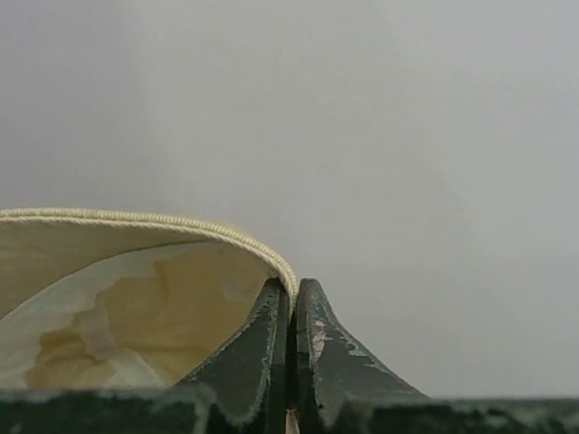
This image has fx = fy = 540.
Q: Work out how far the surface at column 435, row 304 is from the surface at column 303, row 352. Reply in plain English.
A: Roughly 43 cm.
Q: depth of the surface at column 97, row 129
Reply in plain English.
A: It's about 45 cm away.
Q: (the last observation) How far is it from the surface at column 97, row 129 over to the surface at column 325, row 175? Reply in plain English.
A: Best guess: 19 cm.
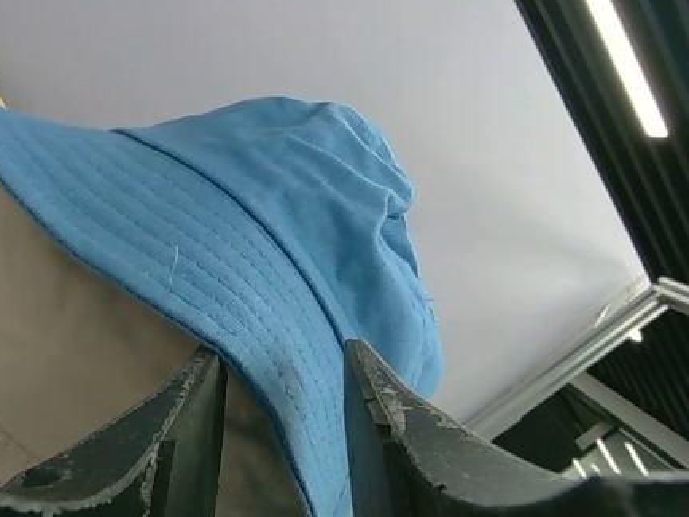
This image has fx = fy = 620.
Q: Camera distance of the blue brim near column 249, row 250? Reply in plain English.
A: The depth is 16 cm.
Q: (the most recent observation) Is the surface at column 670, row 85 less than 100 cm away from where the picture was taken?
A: No.
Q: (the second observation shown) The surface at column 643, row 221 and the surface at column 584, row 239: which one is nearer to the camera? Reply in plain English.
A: The surface at column 584, row 239, I think.
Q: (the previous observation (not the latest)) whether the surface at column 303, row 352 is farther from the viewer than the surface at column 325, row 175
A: No.
